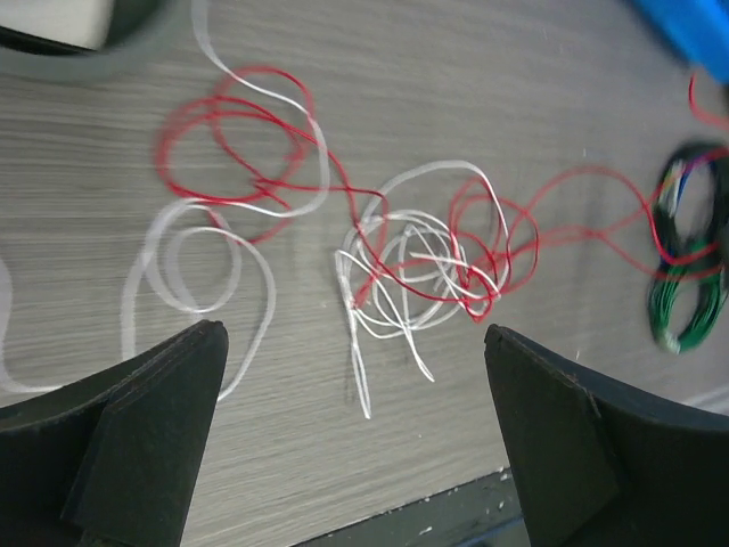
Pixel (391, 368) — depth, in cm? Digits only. 33.3
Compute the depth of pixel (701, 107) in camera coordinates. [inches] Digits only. 18.8
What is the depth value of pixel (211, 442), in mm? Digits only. 276
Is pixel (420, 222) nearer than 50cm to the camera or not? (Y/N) Y.
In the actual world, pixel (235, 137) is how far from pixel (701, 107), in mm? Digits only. 501
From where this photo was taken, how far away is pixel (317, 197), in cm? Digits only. 28.4
